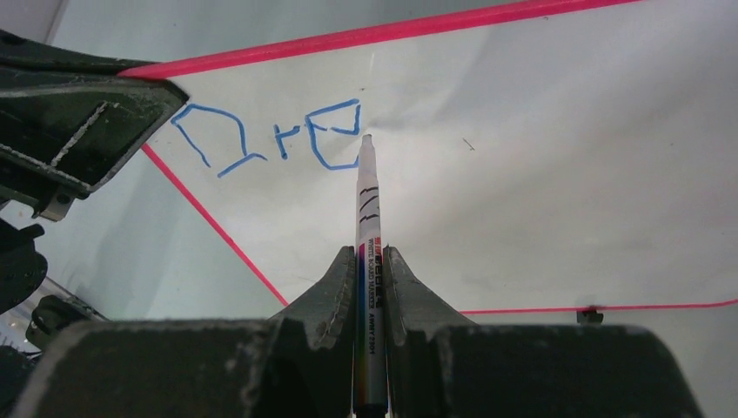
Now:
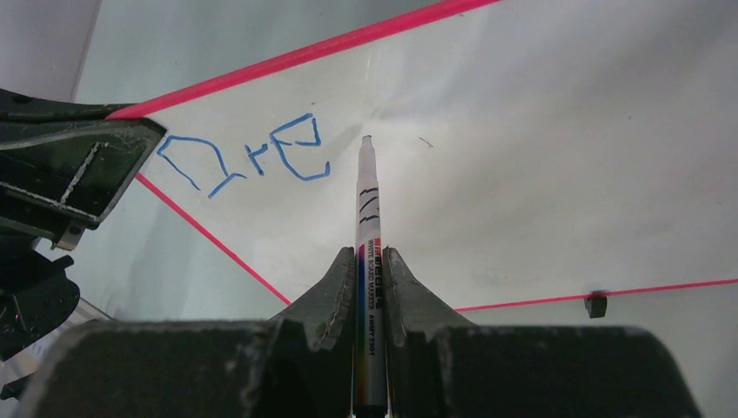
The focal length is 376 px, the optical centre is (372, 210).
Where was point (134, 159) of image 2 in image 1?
[145, 125]
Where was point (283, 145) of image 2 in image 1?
[317, 130]
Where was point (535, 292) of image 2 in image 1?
[531, 301]
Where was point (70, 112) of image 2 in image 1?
[75, 63]
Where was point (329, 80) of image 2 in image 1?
[385, 66]
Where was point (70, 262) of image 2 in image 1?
[41, 232]
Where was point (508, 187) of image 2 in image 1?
[536, 197]
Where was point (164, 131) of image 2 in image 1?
[186, 97]
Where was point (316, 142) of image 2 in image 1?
[354, 130]
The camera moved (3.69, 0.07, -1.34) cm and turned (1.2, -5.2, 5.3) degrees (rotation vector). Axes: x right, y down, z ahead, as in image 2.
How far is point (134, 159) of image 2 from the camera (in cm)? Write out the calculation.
In image 1: (145, 125)
Lens distortion: small
Corrected for the turn = (145, 125) rotated by (-1.2, 5.2, -5.3) degrees = (184, 156)
Parallax in x = 184 - 134 = 50 px
Pixels from centre = 184 - 372 = -188 px
Depth = (focal length * move right - pixels from centre * move ahead) / parallax = (376 * 3.69 - (-188) * (-1.34)) / 50 = (1387.44 - 251.92) / 50 = 1135.52 / 50 = 22.7 cm
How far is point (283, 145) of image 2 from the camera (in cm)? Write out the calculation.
In image 1: (317, 130)
Lens distortion: small
Corrected for the turn = (317, 130) rotated by (-1.2, 5.2, -5.3) degrees = (345, 143)
Parallax in x = 345 - 283 = 62 px
Pixels from centre = 345 - 372 = -27 px
Depth = (focal length * move right - pixels from centre * move ahead) / parallax = (376 * 3.69 - (-27) * (-1.34)) / 62 = (1387.44 - 36.18) / 62 = 1351.26 / 62 = 21.8 cm
